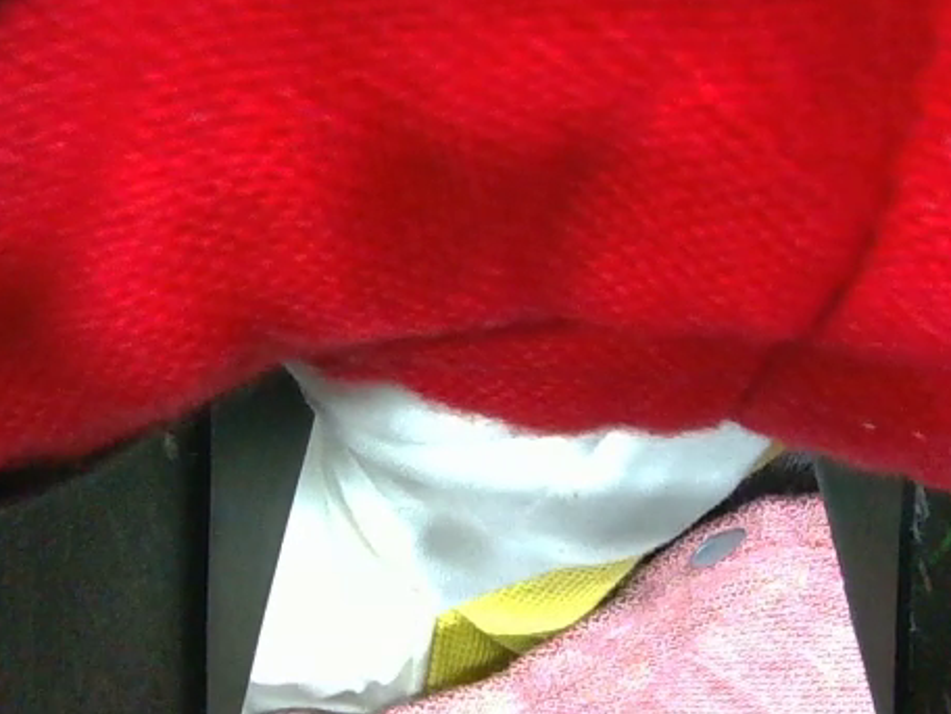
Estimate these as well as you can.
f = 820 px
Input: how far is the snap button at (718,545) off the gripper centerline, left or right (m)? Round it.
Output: 0.04 metres right
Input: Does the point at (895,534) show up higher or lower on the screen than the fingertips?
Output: lower
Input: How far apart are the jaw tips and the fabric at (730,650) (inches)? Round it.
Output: 4 inches
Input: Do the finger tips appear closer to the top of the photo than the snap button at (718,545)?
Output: yes
